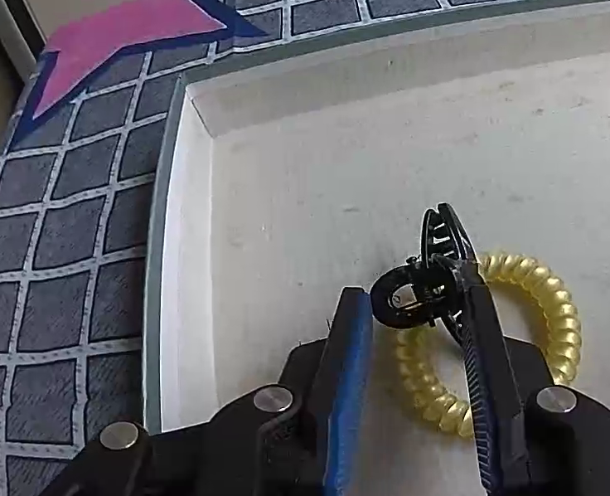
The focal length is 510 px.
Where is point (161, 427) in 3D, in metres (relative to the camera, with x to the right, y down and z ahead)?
(-0.038, 0.046, 0.121)

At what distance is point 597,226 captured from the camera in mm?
150

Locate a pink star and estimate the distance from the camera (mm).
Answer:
(123, 36), 302 mm

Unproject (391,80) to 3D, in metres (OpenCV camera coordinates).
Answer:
(0.035, -0.069, 0.200)

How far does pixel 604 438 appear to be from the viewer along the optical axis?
2.36 inches

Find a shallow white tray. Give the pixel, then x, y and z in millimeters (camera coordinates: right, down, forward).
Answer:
(181, 135), at (-47, -40, 184)

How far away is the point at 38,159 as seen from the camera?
0.828 ft

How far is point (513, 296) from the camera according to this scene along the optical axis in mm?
143

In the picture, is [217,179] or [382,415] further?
[217,179]

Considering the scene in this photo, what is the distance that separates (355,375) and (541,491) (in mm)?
38

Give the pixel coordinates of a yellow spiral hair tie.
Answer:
(554, 323)

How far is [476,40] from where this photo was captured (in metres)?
0.188

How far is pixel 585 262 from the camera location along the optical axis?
14.5 centimetres

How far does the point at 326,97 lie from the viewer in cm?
20.5

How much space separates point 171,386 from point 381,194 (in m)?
0.098

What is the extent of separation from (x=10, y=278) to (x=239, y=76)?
0.141 m

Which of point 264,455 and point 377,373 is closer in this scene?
point 264,455

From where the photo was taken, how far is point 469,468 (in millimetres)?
124

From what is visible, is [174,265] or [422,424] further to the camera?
[174,265]

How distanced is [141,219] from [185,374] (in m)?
0.087
